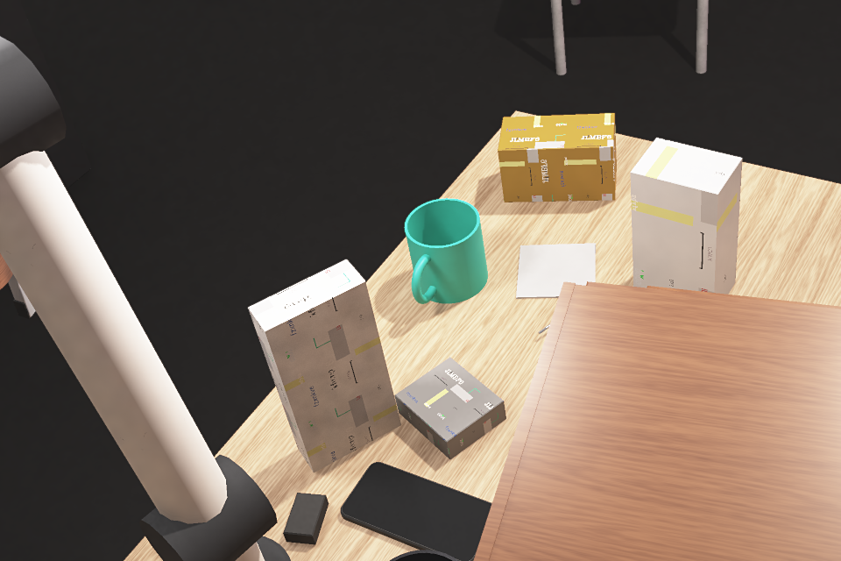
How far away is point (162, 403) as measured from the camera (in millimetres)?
840

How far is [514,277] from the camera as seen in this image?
1274 millimetres

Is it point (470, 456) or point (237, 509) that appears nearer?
point (237, 509)

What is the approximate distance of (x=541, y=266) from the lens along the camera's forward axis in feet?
4.190

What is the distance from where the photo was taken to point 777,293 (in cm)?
119.6

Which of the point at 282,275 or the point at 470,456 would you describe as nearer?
the point at 470,456

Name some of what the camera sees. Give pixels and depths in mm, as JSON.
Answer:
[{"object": "box", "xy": [450, 408], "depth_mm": 1108}, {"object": "phone", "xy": [417, 511], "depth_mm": 1049}]

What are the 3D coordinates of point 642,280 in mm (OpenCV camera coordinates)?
(239, 0, 1203)

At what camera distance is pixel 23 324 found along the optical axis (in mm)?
2691

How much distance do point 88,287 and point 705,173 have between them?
0.608 m

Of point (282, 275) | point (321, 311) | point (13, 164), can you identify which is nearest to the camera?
point (13, 164)

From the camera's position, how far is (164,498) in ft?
2.879

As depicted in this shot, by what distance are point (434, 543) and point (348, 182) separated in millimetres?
1964

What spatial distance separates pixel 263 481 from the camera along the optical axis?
1113 mm

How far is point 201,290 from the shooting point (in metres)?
2.685

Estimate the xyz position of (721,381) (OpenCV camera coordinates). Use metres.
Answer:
(0.132, 0.044, 0.491)

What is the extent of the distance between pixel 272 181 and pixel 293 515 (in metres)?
1.989

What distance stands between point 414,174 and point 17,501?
1243 millimetres
